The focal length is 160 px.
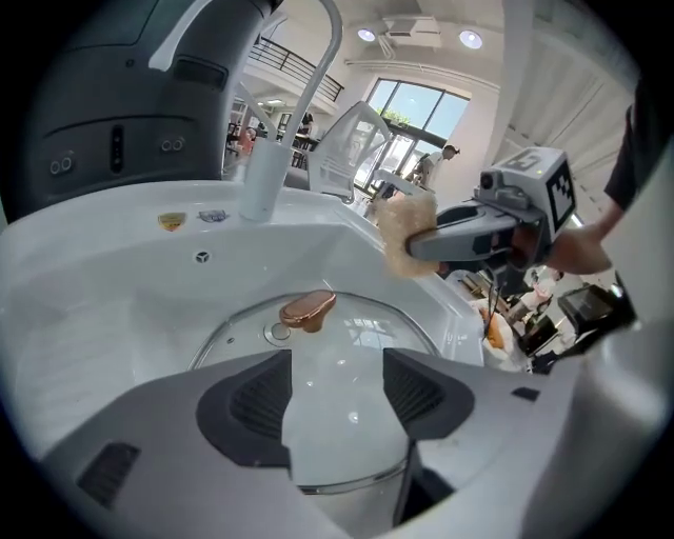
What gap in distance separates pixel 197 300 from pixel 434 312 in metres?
0.40

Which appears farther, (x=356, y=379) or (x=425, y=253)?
(x=356, y=379)

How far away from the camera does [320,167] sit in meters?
0.73

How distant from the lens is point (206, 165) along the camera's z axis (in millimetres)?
299

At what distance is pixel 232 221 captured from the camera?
19.4cm

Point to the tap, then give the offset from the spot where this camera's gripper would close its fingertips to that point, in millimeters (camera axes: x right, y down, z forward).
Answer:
(263, 158), offset (-99, -191, 54)

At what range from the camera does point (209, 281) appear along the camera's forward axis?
0.19 metres

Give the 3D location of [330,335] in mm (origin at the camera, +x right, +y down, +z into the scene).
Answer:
(-13, 143, 317)

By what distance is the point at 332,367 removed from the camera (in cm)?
26.6

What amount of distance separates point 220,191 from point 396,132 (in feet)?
19.27

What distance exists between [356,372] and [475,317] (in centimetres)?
25.7

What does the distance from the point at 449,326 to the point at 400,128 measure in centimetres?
591.5

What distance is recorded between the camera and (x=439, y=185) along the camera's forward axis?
3390mm

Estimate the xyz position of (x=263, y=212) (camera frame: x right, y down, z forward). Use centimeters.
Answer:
(-10.7, -8.2, 21.3)

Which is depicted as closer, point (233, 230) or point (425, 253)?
point (425, 253)

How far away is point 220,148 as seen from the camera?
1.030 feet

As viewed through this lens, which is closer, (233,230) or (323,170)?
(233,230)

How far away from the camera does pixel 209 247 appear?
0.559ft
